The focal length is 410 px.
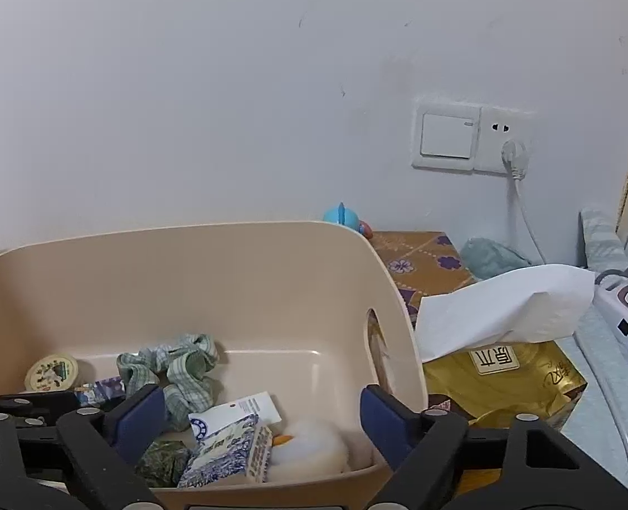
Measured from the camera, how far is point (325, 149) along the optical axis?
0.499 meters

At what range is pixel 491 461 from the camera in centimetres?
7.9

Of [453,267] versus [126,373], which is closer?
[126,373]

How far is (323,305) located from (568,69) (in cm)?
47.5

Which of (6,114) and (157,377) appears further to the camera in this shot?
(6,114)

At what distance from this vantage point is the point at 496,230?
570mm

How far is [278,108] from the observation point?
471 millimetres

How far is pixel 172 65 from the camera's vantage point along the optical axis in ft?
1.418

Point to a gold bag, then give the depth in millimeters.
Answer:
(505, 378), 234 millimeters

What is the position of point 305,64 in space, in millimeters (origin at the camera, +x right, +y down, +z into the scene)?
(-5, -221, 446)

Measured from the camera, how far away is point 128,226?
0.529 m

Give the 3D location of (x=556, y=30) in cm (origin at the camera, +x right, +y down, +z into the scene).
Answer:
(32.8, -30.2, 42.4)

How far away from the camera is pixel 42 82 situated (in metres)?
0.415

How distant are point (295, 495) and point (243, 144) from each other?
432mm

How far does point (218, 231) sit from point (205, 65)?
25.6 centimetres

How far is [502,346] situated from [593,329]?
16.9 centimetres

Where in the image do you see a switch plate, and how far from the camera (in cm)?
(469, 141), 49.6 cm

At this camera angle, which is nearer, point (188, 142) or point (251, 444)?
point (251, 444)

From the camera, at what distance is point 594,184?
0.537 meters
